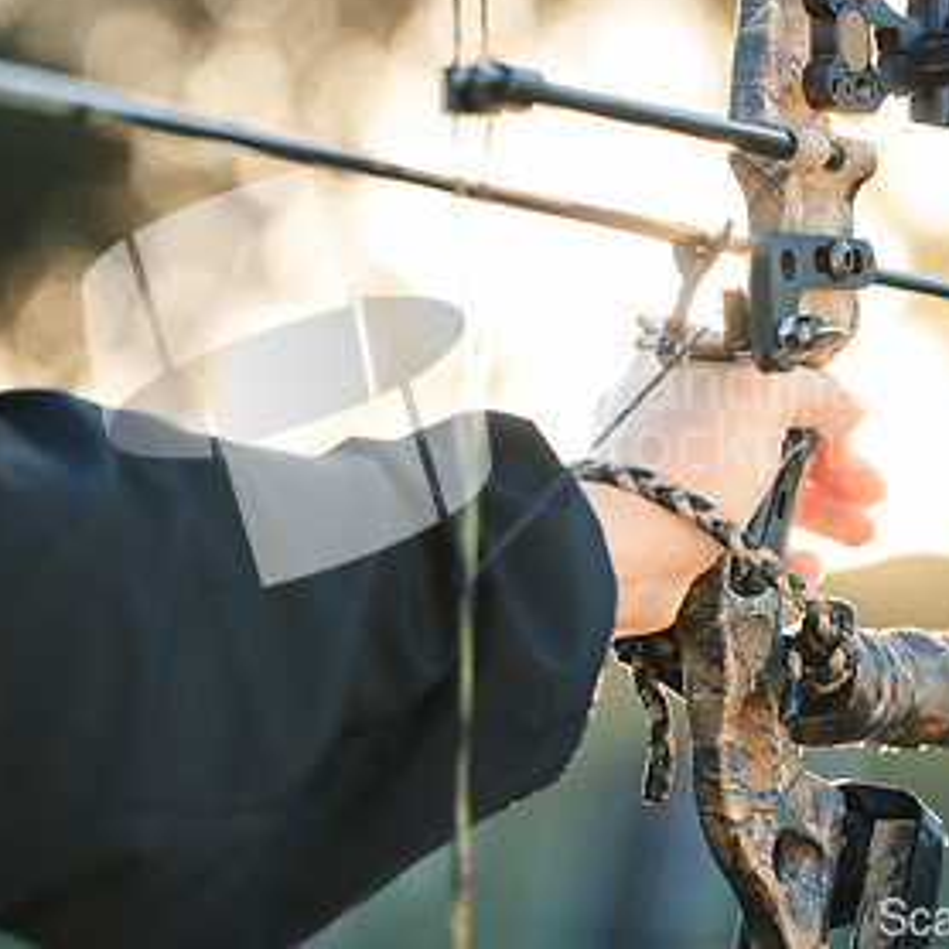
Tell me how far it is between the black bracket at (892, 46) and the metal rod at (622, 110).
A straight line from the black bracket at (892, 46) to the metal rod at (622, 110) would be 24.3 centimeters long.
Estimate how far from the lens the black bracket at (892, 46) is.
From the lens, the black bracket at (892, 46) is about 118.0 centimeters away.
What is the depth value of the metal rod at (622, 110)?
As far as I can tell, the metal rod at (622, 110) is 98.2 centimeters from the camera.
